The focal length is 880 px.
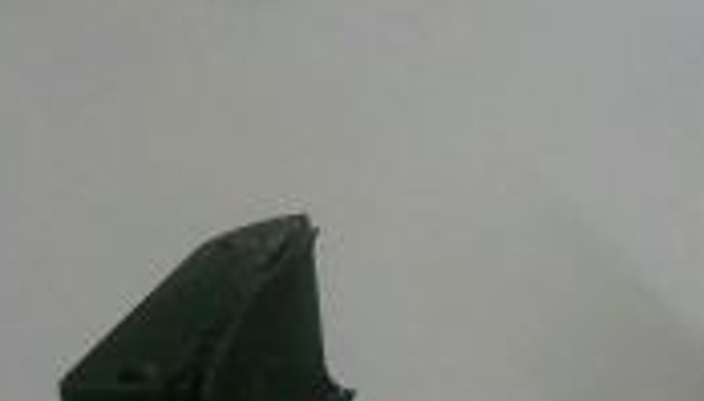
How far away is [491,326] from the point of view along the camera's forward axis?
0.504 feet

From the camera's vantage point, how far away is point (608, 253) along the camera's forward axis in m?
0.152

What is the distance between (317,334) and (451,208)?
2.92 inches

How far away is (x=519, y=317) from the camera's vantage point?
0.152 metres

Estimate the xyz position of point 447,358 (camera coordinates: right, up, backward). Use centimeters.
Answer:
(1.7, -2.8, -15.4)

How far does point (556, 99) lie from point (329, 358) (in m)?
0.069

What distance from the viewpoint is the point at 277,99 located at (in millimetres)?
211

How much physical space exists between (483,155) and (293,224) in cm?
8.5

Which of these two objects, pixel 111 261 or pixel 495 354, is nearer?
pixel 495 354

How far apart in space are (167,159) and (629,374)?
119 millimetres

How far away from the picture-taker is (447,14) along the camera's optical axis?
0.205 m

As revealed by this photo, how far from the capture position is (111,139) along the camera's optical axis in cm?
22.5

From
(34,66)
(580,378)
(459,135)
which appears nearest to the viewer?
(580,378)

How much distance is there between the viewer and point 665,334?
139mm

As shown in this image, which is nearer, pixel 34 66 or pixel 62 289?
pixel 62 289

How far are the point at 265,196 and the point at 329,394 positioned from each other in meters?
0.088

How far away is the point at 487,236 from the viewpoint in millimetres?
165

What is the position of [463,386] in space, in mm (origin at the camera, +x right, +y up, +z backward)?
(19, -32, -149)

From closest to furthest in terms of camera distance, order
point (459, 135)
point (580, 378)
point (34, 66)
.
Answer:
point (580, 378)
point (459, 135)
point (34, 66)

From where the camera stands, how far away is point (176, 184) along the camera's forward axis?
0.207 m

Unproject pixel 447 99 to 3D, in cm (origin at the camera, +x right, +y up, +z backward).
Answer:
(2.1, 2.1, -19.0)

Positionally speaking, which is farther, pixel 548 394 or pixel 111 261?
pixel 111 261
